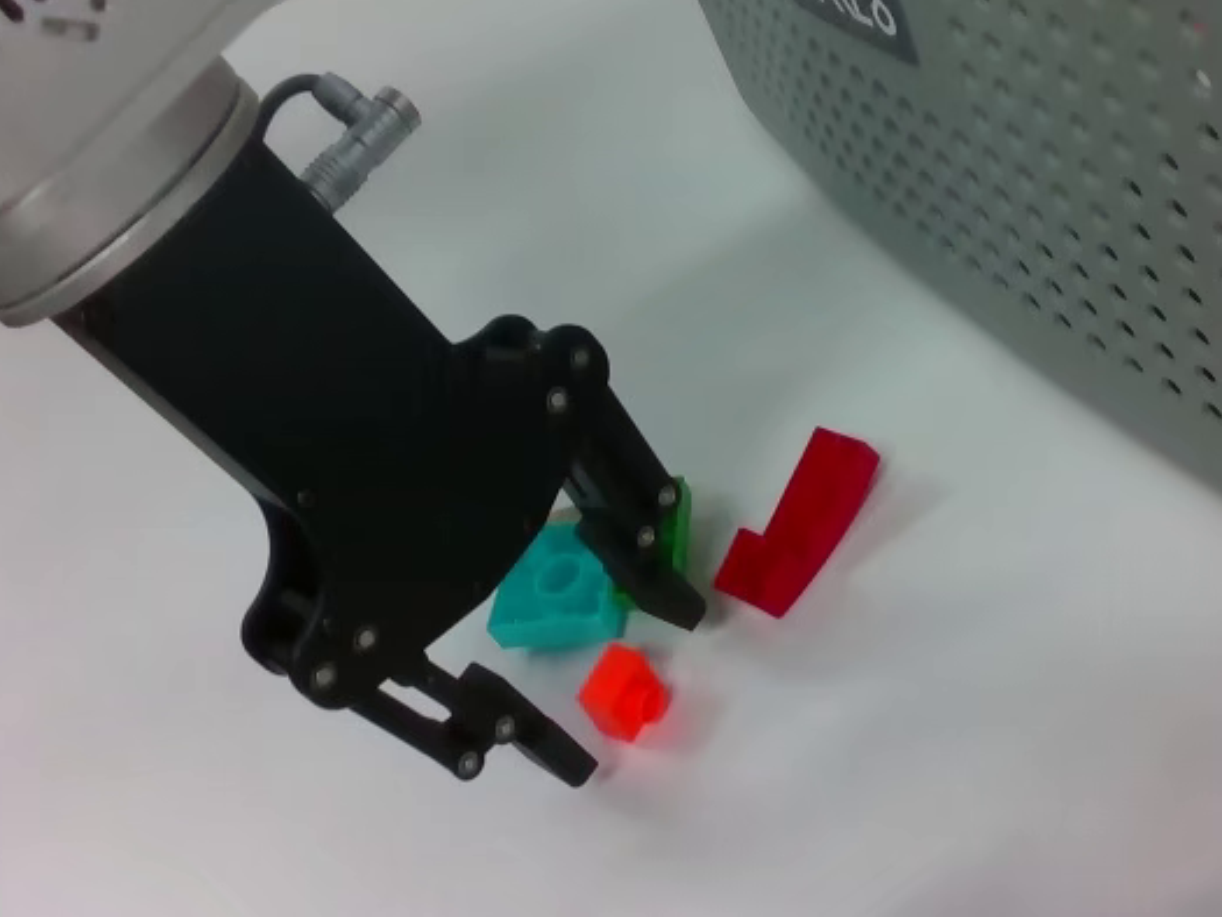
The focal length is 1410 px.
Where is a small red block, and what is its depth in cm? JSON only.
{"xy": [624, 690], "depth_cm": 31.3}
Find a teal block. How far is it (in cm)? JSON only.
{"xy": [559, 592], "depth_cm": 34.0}
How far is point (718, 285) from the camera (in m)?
0.418
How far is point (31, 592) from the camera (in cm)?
45.3
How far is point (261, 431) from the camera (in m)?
0.218
